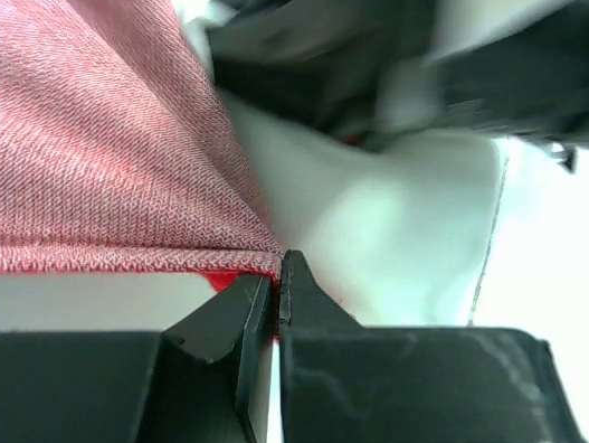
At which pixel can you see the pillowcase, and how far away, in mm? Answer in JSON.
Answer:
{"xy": [70, 126], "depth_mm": 132}

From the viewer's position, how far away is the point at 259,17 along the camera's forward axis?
0.449 ft

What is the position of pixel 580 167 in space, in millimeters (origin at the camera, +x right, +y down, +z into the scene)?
(414, -78, 621)

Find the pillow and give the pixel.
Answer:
(395, 239)

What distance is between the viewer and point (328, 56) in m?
0.124

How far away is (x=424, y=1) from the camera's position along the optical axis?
4.12 inches

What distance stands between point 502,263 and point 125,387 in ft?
1.779

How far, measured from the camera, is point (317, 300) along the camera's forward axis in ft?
0.322

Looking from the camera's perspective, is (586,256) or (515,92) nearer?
(515,92)

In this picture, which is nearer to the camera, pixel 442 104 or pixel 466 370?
pixel 466 370

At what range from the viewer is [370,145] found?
0.168 meters

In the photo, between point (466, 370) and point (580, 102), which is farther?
point (580, 102)

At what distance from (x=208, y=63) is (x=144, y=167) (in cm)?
4.9

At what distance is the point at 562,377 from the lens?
1.662 ft

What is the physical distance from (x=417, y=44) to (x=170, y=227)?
8.5 cm

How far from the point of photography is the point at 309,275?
0.117m

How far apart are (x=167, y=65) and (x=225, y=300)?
9.9cm

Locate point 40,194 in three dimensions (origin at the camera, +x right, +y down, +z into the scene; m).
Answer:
(-0.071, -0.008, 0.121)

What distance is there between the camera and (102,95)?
0.138m
